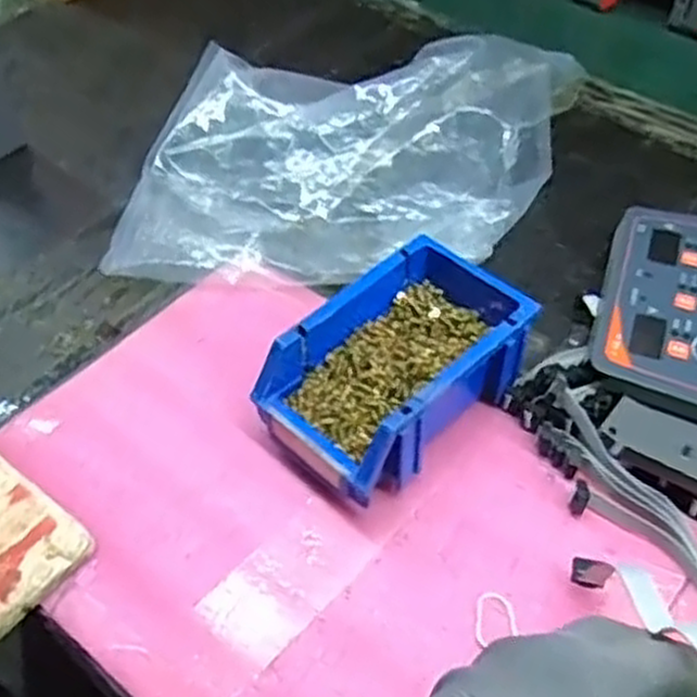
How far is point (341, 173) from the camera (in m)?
0.663
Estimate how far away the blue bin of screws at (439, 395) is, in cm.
53.7
